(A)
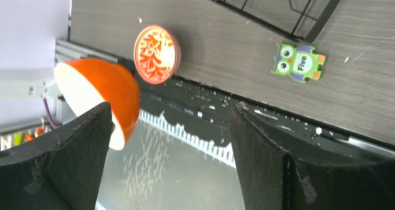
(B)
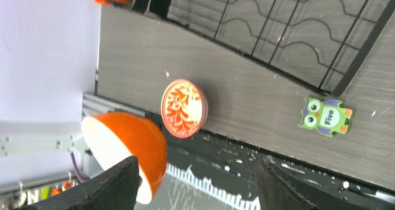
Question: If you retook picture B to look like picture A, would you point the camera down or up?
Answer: down

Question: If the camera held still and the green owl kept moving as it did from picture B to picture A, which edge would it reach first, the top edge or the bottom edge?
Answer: the top edge

